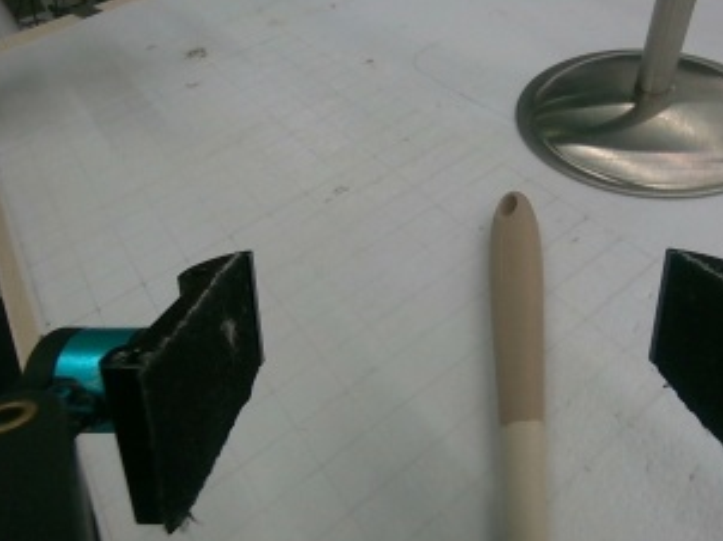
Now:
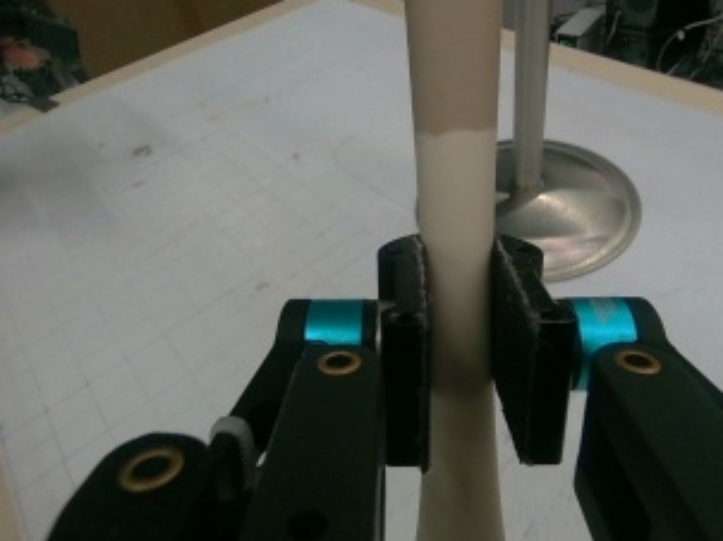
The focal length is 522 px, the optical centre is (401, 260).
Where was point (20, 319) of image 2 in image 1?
[66, 215]
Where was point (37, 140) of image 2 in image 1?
[80, 41]
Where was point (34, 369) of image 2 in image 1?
[83, 267]
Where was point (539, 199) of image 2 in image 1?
[669, 111]
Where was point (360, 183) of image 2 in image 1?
[447, 89]
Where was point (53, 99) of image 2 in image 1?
[98, 7]
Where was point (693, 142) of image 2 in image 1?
out of view
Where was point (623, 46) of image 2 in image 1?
hidden
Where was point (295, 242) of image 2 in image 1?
[376, 147]
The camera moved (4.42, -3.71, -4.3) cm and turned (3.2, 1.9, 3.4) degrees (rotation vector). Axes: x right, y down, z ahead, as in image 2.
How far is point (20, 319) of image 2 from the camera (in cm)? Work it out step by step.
In image 1: (66, 215)
Lens distortion: small
With the camera's turn undone = (66, 215) rotated by (-3.2, -1.9, -3.4) degrees = (41, 264)
Shift in y = 264 - 319 = -55 px
Pixels from centre = 264 - 260 = 4 px
Depth = (focal length * move down - pixels from centre * move ahead) / shift = (522 * (-3.71) - 4 * (-4.3)) / (-55) = (-1936.62 - (-17.2)) / (-55) = -1919.42 / (-55) = 34.9 cm
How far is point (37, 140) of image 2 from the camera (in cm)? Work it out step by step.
In image 1: (80, 41)
Lens distortion: small
With the camera's turn undone = (80, 41) rotated by (-3.2, -1.9, -3.4) degrees = (51, 90)
Shift in y = 90 - 140 = -50 px
Pixels from centre = 90 - 260 = -170 px
Depth = (focal length * move down - pixels from centre * move ahead) / shift = (522 * (-3.71) - (-170) * (-4.3)) / (-50) = (-1936.62 - 731) / (-50) = -2667.62 / (-50) = 53.4 cm
